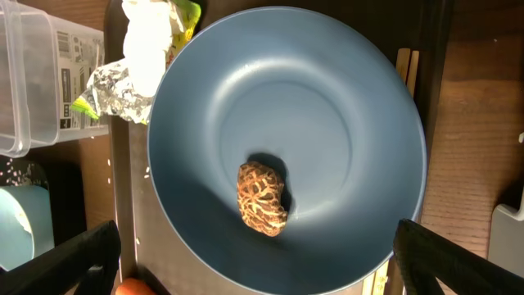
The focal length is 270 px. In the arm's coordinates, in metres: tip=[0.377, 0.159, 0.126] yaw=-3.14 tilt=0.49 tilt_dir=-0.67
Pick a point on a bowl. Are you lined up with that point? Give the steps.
Bowl: at (282, 94)
Spot straight below the gripper: (323, 170)
Offset right in the image ≈ -0.035 m
Offset up in the image ≈ 0.061 m
Image right, in the arm's axes = (cos(yaw), sin(yaw)) = (cos(-3.14), sin(-3.14)) = (-1.000, -0.002)
Image up, in the arm's axes = (-sin(yaw), cos(yaw)) = (0.002, -1.000)
Move = offset right × image right + offset up × image up = -0.035 × (-1.000, -0.002) + 0.061 × (0.002, -1.000) = (0.035, -0.061) m
Goal = tip + move = (0.377, 0.159) + (0.035, -0.061) = (0.412, 0.098) m
Length of the move = √(0.035² + (-0.061)²) = 0.070 m
Lined up (within 0.02 m)? 0.070 ≥ 0.02, so no
